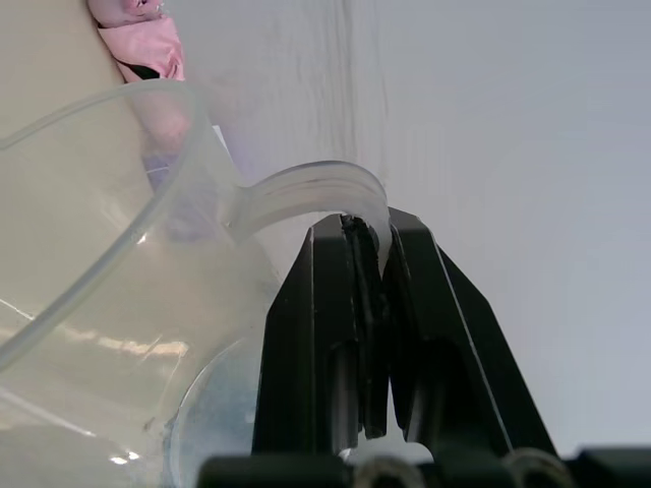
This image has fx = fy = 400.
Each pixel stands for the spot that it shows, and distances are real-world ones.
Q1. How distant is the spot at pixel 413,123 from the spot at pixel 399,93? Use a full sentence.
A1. The Euclidean distance from the spot at pixel 399,93 to the spot at pixel 413,123 measures 0.044 m.

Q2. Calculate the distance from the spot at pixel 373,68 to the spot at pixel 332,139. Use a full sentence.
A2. As the crow flies, the spot at pixel 373,68 to the spot at pixel 332,139 is 0.105 m.

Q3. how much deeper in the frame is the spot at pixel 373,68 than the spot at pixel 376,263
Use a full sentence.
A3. The depth of the spot at pixel 373,68 exceeds that of the spot at pixel 376,263 by 0.435 m.

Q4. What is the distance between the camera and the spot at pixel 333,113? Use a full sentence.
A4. In this image, the depth of the spot at pixel 333,113 is roughly 0.532 m.

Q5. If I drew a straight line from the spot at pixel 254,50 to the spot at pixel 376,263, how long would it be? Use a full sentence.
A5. Going straight from the spot at pixel 254,50 to the spot at pixel 376,263 covers 0.504 m.

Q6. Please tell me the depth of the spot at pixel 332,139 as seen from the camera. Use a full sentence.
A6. Relative to the camera, the spot at pixel 332,139 sits at a depth of 0.545 m.

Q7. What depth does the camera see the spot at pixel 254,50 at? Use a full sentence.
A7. The camera sees the spot at pixel 254,50 at a depth of 0.501 m.

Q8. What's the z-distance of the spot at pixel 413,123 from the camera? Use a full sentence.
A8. From the lens, the spot at pixel 413,123 is about 0.528 m away.

